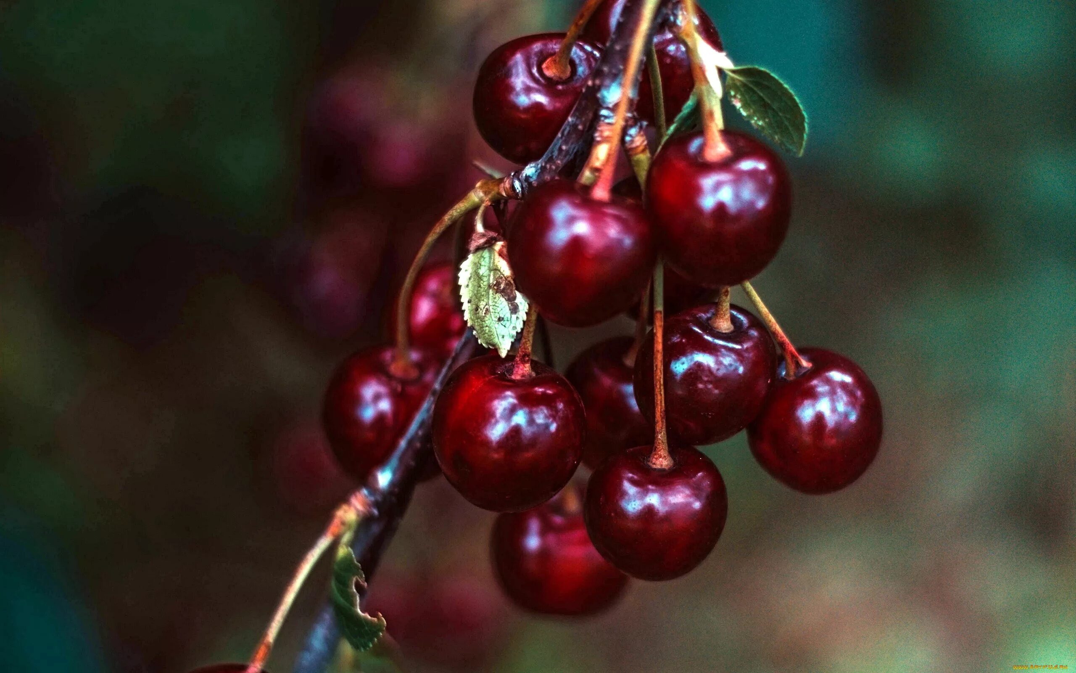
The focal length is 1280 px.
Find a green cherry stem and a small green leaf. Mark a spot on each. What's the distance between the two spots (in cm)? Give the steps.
Green cherry stem: pixel (660, 375), depth ~ 17.2 cm
Small green leaf: pixel (492, 297), depth ~ 17.9 cm
Offset across the image ~ 2.5 cm
Depth offset = 17.9 - 17.2 = 0.7 cm
Distance = sqrt(offset across the image**2 + depth offset**2) = sqrt(2.5**2 + 0.7**2) = 2.6 cm
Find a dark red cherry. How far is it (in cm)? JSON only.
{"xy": [719, 208], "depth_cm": 15.1}
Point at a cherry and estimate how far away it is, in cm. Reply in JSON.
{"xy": [507, 433], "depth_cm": 17.0}
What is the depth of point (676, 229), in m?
0.15
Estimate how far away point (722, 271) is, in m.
0.15
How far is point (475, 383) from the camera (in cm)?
17.4
